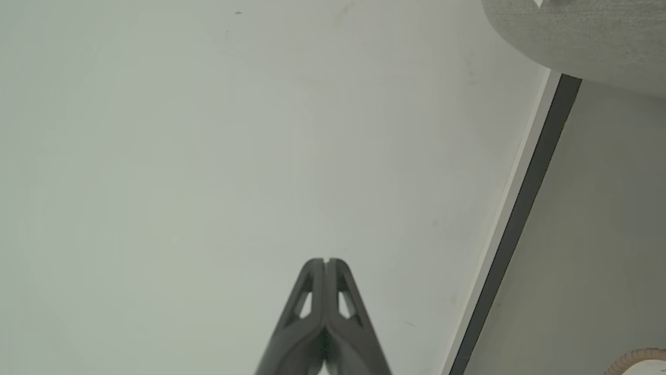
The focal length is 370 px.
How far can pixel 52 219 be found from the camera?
2.313 ft

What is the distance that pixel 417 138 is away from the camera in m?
0.705

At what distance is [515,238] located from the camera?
0.794m

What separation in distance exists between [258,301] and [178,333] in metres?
0.217

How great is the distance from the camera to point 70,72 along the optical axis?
24.26 inches

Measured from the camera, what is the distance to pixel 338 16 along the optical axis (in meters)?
0.621

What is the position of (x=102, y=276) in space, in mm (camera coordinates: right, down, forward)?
(-494, 187, 760)

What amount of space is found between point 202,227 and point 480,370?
758mm

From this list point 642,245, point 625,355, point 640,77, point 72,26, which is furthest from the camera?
point 72,26

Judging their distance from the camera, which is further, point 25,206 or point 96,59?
point 25,206

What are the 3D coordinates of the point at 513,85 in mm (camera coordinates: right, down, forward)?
(317, -179, 682)

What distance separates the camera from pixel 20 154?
0.655 meters

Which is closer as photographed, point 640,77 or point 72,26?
point 640,77

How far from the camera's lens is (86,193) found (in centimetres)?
69.2

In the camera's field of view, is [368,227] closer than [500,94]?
No

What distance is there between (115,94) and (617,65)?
0.674 metres

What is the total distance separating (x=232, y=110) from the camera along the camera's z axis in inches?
26.02

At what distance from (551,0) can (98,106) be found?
25.89 inches

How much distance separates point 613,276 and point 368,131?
1.527 feet

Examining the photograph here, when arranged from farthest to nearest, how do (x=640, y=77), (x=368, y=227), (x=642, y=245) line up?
(x=368, y=227) > (x=642, y=245) > (x=640, y=77)

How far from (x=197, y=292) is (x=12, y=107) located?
46.9 centimetres

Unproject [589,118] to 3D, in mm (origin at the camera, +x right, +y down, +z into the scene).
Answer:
(444, -120, 656)

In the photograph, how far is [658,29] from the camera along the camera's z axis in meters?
0.205
